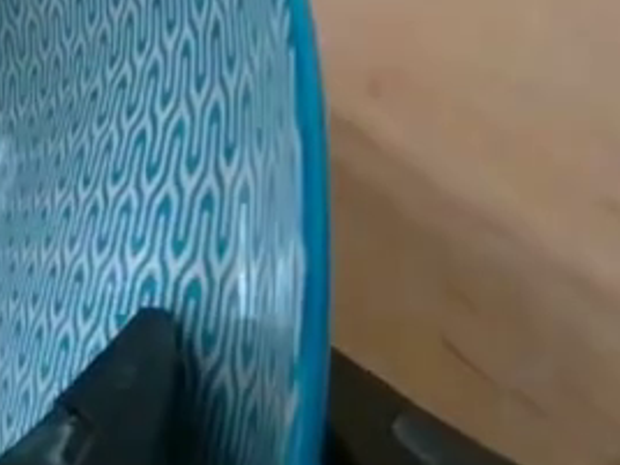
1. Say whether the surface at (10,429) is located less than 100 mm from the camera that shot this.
No
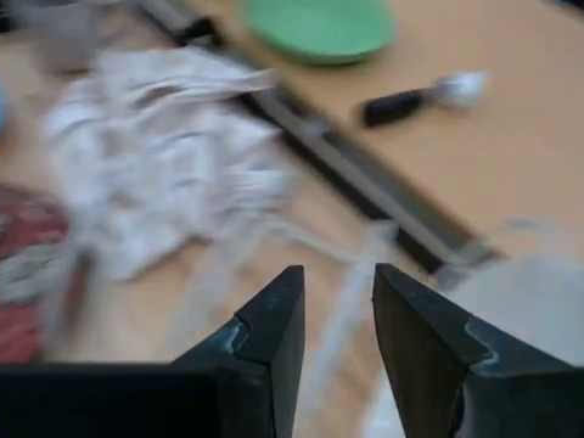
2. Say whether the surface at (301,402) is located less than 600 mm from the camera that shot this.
Yes
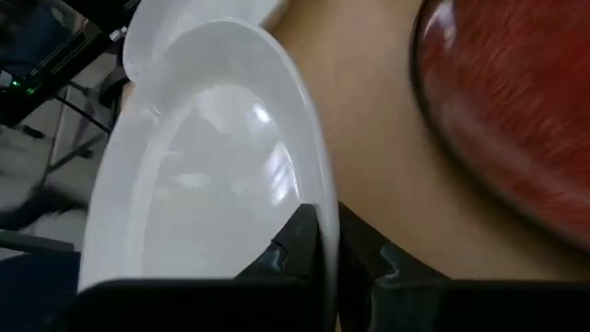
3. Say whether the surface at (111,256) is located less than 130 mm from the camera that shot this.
No
